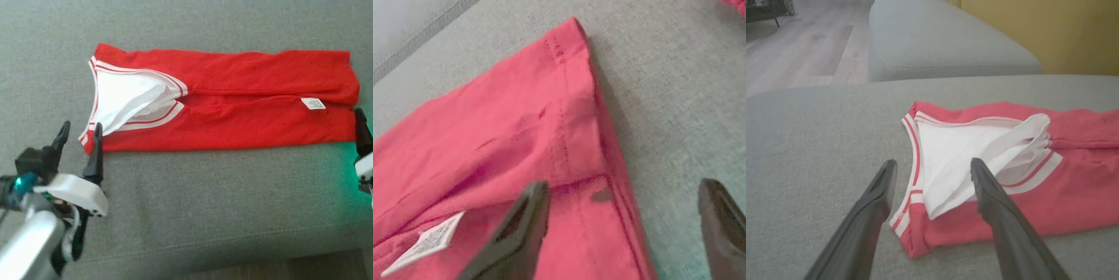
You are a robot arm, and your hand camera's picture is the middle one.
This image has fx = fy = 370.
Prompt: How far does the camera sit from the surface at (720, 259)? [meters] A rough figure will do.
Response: About 0.08 meters.

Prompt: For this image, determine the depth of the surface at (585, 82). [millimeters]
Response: About 154 millimeters.

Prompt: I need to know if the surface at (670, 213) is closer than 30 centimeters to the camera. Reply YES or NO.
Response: YES.

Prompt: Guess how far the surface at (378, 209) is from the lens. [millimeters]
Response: About 198 millimeters.

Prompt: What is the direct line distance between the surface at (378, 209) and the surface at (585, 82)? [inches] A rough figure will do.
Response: About 5 inches.

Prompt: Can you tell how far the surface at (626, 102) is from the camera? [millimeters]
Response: About 153 millimeters.

